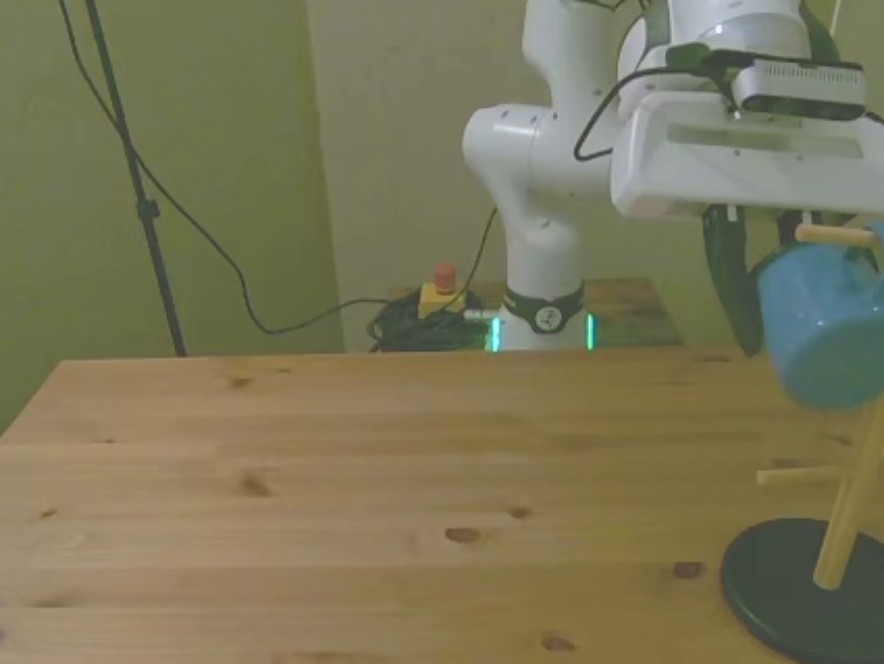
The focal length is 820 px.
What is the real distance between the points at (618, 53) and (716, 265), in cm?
19.7
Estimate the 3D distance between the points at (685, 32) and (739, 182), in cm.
13.3
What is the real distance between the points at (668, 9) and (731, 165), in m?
0.146
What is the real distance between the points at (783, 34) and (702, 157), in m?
0.098
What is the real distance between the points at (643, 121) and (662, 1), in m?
0.134
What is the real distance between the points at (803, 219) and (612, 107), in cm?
19.0
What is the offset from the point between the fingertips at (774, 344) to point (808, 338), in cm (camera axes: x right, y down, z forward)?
1.8, -0.3, -0.8
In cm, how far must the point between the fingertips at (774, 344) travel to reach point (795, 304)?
3.1
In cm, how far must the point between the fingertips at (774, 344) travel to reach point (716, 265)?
6.5
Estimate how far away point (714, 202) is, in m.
0.543
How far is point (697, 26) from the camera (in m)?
0.575
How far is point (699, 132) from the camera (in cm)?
54.9
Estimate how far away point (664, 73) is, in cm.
53.8
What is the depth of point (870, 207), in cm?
55.1
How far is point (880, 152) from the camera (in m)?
0.561
